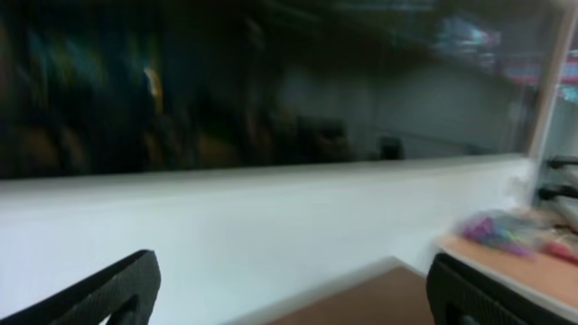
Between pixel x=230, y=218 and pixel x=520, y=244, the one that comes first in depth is pixel x=230, y=218.
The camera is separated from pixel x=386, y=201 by 109.8 cm.
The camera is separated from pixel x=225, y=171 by 74.0 cm.
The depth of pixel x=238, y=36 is 71.3 cm.
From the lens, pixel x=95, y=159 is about 58.6 cm away.
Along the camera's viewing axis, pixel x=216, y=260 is 72.2 cm out.
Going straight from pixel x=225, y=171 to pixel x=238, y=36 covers 33.4 cm.
